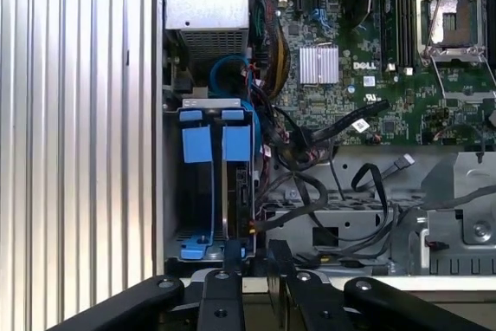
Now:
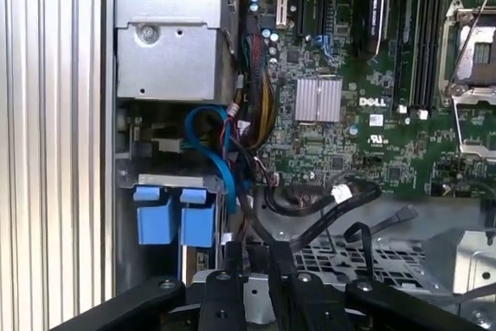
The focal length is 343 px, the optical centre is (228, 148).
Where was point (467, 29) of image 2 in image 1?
[434, 2]
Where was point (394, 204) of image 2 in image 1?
[391, 155]
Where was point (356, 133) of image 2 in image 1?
[353, 92]
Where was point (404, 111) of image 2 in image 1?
[393, 68]
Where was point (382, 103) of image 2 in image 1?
[372, 66]
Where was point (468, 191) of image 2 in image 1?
[453, 138]
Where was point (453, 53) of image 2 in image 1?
[426, 22]
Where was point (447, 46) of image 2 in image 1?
[421, 17]
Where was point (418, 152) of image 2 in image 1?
[407, 107]
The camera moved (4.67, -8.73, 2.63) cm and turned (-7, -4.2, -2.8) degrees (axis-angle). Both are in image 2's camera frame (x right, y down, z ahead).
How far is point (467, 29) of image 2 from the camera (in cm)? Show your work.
Same point in image 1: (434, 2)
Lens distortion: small
Corrected for the turn = (434, 2) rotated by (7, 4.2, 2.8) degrees = (494, -47)
Disparity in y = -47 − 29 = -76 px
Pixels from centre = -47 − 148 = -195 px
Depth = (focal length × move down − pixels from centre × move ahead) ÷ disparity = (343 × (-8.73) − (-195) × 2.63) ÷ (-76) = (-2994.39 − (-512.85)) ÷ (-76) = -2481.54 ÷ (-76) = 32.7 cm
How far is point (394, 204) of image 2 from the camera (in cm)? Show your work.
Same point in image 1: (391, 155)
Lens distortion: small
Corrected for the turn = (391, 155) rotated by (7, 4.2, 2.8) degrees = (424, 121)
Disparity in y = 121 − 204 = -83 px
Pixels from centre = 121 − 148 = -27 px
Depth = (focal length × move down − pixels from centre × move ahead) ÷ disparity = (343 × (-8.73) − (-27) × 2.63) ÷ (-83) = (-2994.39 − (-71.01)) ÷ (-83) = -2923.38 ÷ (-83) = 35.2 cm
